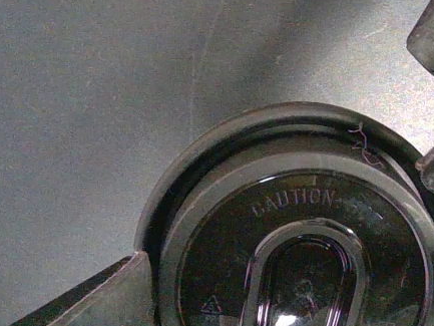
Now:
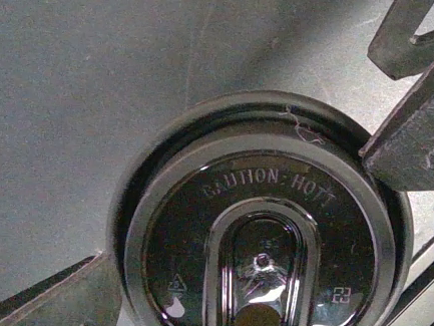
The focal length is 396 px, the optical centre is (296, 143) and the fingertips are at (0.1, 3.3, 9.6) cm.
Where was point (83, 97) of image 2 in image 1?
[86, 125]
